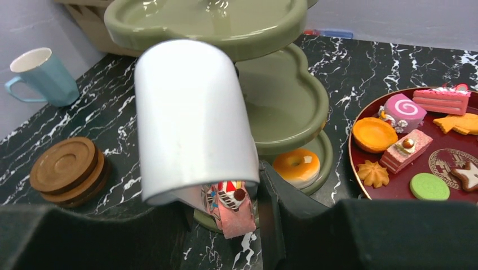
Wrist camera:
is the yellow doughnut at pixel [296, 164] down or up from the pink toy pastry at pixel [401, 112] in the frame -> down
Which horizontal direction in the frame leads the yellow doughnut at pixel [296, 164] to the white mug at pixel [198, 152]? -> left
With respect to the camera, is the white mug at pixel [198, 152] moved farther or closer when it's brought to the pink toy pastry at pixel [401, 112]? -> farther
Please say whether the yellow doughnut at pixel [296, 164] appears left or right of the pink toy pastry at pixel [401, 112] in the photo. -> left
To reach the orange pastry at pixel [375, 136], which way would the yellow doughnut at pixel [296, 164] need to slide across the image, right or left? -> right
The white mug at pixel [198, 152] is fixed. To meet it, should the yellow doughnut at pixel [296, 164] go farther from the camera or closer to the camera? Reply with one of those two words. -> closer
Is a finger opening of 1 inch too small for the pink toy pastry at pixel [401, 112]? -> yes
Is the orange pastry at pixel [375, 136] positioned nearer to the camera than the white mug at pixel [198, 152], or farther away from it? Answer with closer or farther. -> farther
